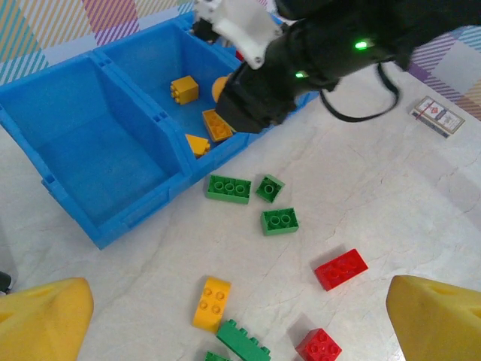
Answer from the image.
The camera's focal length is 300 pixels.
**Question:** Suppose the red lego at (333, 274) gets flicked horizontally so it crosses the whole picture before leaving. Does it go right or left?
**Answer:** left

**Question:** A person facing toward the camera: which side of the green brick at (228, 189) is the red lego at (333, 274) on for them, right or left?
**Answer:** left

**Question:** If this image were a map with north pointing up, which of the green brick at (228, 189) or the red lego at (333, 274) would lie further north?
**Answer:** the green brick

**Question:** Suppose the image is rotated 180 degrees. Which of the green brick at (228, 189) or the yellow brick at (207, 317) would end up nearer the top edge?
**Answer:** the yellow brick

